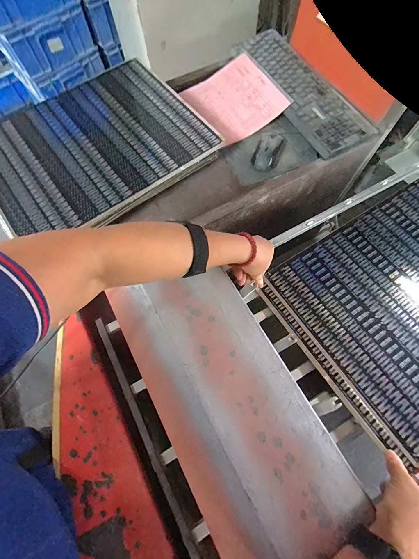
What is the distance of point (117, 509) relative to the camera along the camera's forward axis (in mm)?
359

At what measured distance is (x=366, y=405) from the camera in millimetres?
387

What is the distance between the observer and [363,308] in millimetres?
447

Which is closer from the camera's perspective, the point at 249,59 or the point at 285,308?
the point at 285,308

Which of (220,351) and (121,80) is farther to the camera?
(121,80)

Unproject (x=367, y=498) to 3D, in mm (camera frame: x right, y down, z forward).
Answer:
(193, 267, 315)

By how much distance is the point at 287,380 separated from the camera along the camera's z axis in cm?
36.1

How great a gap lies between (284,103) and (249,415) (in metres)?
0.678

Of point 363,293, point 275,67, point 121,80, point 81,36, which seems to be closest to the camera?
point 363,293

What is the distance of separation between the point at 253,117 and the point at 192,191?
0.856 ft

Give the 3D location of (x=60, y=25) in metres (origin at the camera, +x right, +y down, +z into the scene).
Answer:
(-0.622, -1.055, 1.075)

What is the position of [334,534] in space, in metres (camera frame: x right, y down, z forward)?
(0.144, 0.294, 0.298)

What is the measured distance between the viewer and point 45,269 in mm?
200

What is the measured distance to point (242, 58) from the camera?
670mm

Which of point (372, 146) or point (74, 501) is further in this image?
point (372, 146)

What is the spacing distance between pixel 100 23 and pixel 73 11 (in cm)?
11.4

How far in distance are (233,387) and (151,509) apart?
20.5 centimetres

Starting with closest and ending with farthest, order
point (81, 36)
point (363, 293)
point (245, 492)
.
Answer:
1. point (245, 492)
2. point (363, 293)
3. point (81, 36)

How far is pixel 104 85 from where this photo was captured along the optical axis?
56.8 centimetres

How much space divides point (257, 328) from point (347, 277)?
0.211 m

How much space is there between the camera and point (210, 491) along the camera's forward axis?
340 mm

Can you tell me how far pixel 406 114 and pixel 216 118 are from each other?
1.788 feet

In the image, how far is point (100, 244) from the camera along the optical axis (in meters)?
0.235
